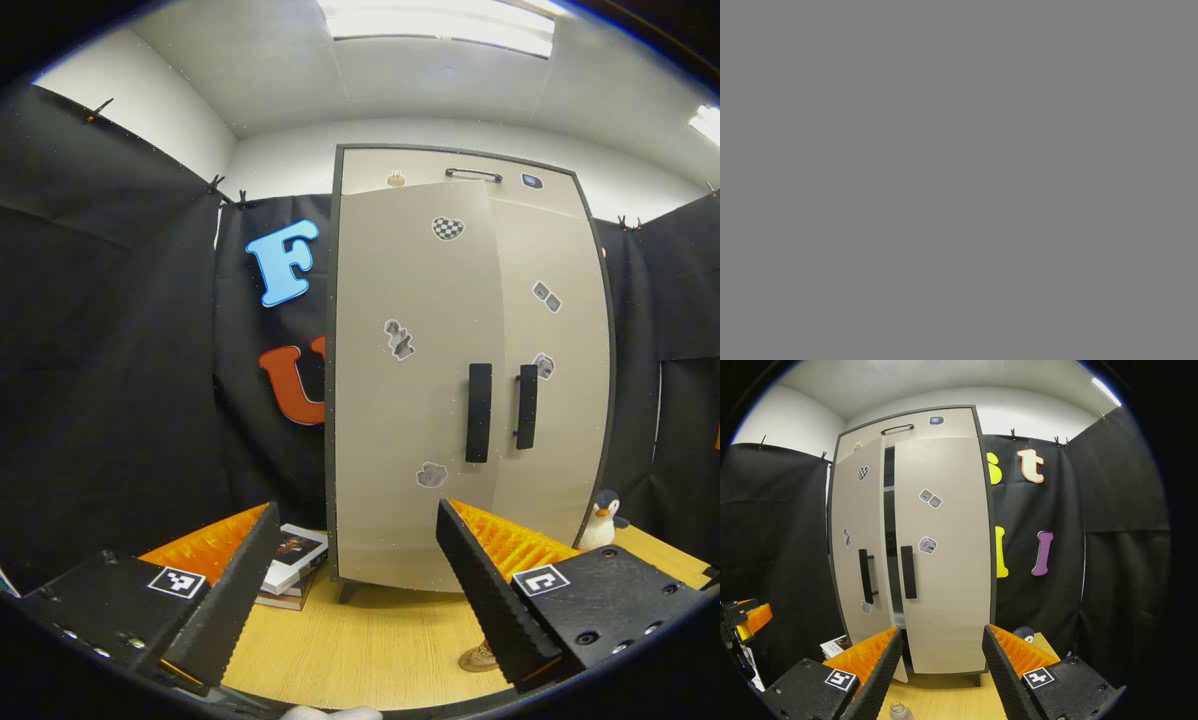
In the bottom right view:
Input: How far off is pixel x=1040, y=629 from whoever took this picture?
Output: Roughly 100.1 centimetres from the viewpoint.
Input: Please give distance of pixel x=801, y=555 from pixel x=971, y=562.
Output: roughly 78.2 centimetres
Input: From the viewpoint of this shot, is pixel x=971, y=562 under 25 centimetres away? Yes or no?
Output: no
